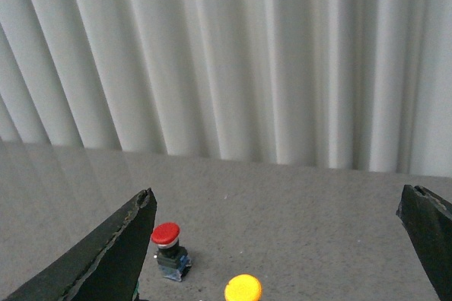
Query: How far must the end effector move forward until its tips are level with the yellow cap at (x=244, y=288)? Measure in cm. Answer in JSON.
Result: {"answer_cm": 11.3}
